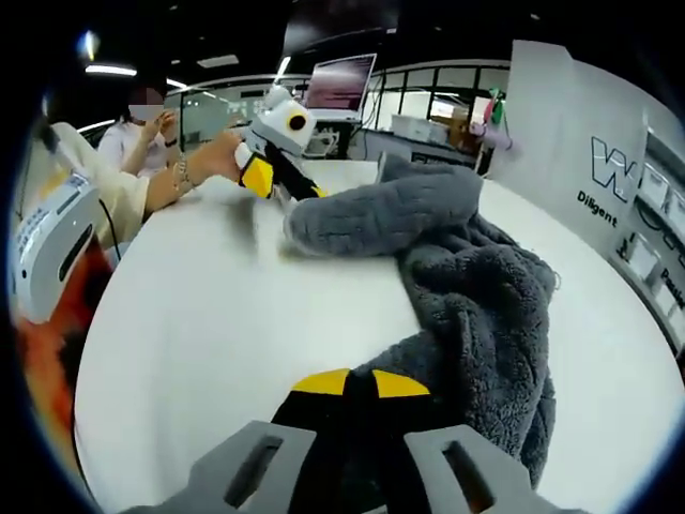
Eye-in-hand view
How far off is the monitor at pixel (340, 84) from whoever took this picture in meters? Roughly 0.603m.
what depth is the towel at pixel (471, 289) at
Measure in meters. Roughly 0.148m.
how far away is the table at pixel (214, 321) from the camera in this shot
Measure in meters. Roughly 0.140m.
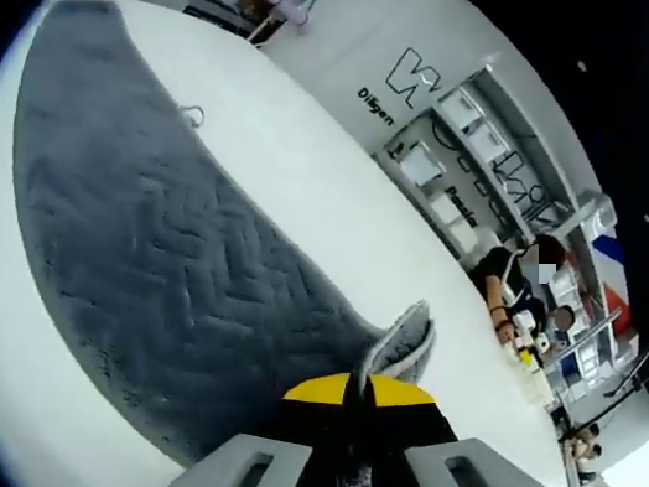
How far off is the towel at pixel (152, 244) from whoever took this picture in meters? Roughly 0.126m.
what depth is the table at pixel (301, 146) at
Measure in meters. Roughly 0.418m.
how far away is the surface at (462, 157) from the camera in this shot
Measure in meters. Roughly 2.221m.
